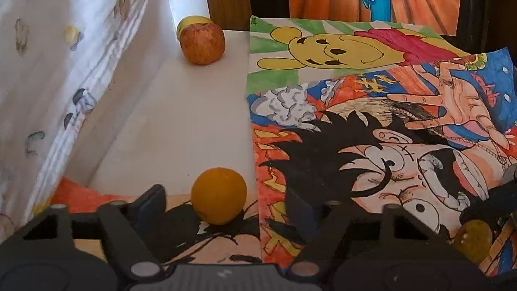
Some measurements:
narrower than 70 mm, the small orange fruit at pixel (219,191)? Yes
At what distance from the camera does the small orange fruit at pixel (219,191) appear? About 147 mm
